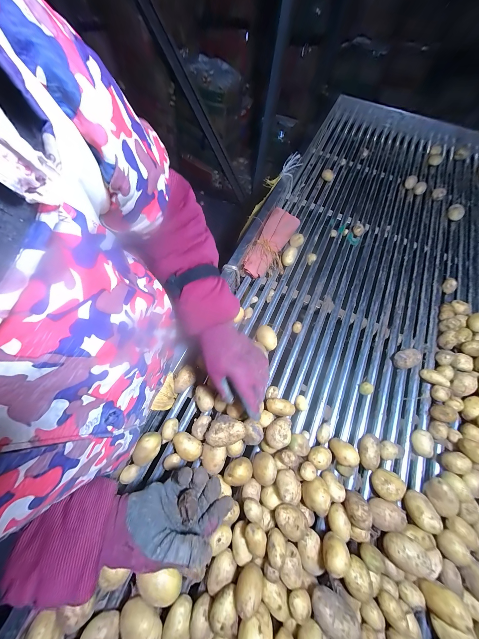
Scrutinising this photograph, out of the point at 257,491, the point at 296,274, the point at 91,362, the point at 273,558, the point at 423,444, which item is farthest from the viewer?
the point at 296,274

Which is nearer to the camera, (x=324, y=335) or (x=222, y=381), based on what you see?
(x=222, y=381)

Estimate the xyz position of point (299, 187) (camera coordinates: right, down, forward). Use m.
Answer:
(0.210, -0.463, 0.727)

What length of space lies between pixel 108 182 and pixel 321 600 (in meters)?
0.567

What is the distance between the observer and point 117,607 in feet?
1.050

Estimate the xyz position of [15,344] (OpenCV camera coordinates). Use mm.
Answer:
(-116, 13, 108)

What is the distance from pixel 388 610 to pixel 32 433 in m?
0.525

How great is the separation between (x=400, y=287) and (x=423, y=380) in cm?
25.6

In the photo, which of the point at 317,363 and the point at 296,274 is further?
the point at 296,274

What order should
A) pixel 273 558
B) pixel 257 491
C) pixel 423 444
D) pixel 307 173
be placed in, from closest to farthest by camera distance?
1. pixel 273 558
2. pixel 257 491
3. pixel 423 444
4. pixel 307 173

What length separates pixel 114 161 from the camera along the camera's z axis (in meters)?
0.163

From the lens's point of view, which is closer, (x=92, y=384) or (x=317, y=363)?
(x=92, y=384)

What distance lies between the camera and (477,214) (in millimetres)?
708

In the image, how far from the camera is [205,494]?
30.1 cm

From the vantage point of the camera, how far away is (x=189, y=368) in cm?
42.8

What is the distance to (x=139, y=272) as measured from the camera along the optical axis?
0.246 metres

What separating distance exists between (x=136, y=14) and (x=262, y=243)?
1.895 m

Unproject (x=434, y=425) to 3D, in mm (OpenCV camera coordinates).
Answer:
(396, 215, 421)

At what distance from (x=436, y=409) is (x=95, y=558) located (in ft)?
1.986

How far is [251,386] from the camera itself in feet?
1.042

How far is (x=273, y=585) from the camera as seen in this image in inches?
12.08

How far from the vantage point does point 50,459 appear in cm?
14.8

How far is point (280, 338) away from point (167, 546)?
1.257 feet
